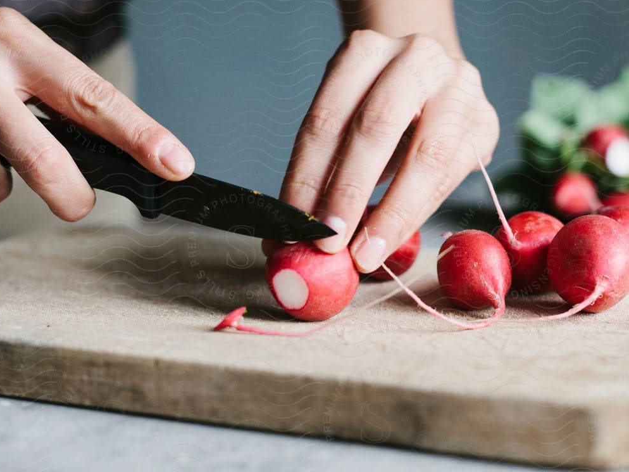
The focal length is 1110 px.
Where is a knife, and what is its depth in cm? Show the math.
Position in the image: (182, 193)
Edge pixels: (0, 156), (333, 234)
Size in the image = √((333 − 0)² + (234 − 156)²) = 342 px
Physical size ≈ 14.0 cm
Distance = focal length × physical size ÷ size in the image = 1110 × 14.0 ÷ 342 = 45.4 cm
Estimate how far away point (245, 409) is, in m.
0.374
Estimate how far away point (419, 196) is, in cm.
46.5
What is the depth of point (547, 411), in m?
0.344
